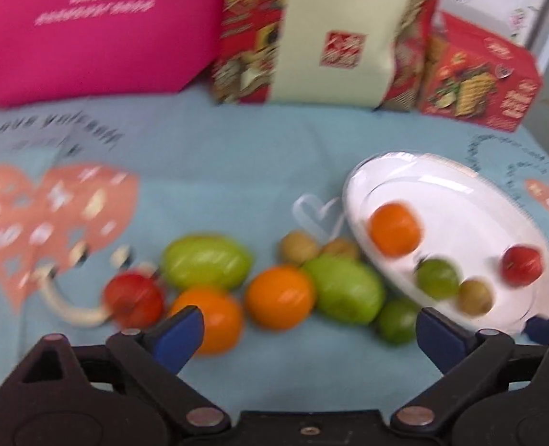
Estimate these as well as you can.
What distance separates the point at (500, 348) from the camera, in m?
Around 0.077 m
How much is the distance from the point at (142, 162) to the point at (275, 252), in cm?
Around 13.3 cm
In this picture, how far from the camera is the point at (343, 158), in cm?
Around 33.0 cm
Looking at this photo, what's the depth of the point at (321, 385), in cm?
Around 17.1 cm
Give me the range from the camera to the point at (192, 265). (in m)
Around 0.183 m
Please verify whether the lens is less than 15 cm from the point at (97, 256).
No
